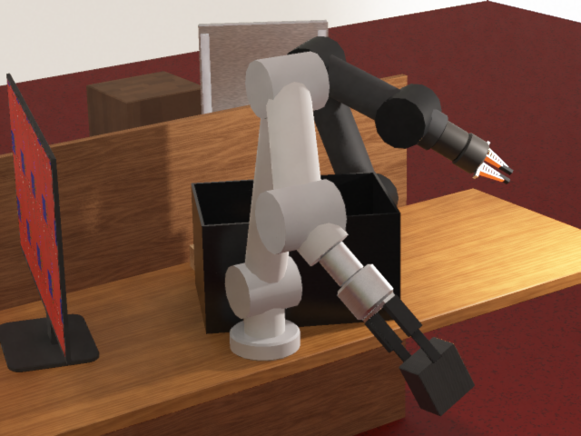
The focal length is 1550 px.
From this vantage point, how far off is the block @ (437, 378), in feet?
Looks like 7.8 ft.

How far into the scene is the spot at pixel (314, 64), counting from the camera, in feet?
It's roughly 8.6 ft from the lens.

Please tell me the depth of the monitor @ (41, 254) as seen from the camera. In feet, please.
9.3 ft.

Is the spot at pixel (111, 356) less than 20 ft out from the lens? Return a boolean.
True

What's the depth to the spot at pixel (363, 209), in feet?
Around 10.5 ft.

I'd like the distance from the camera to the spot at pixel (77, 361). In feet, please.
The camera is 9.4 ft from the spot at pixel (77, 361).

In this picture, how far from the camera is the spot at pixel (222, 321), in feet?
9.8 ft.

How far into the scene is the spot at pixel (310, 103), counting from the camera, in feet?
Its depth is about 8.5 ft.

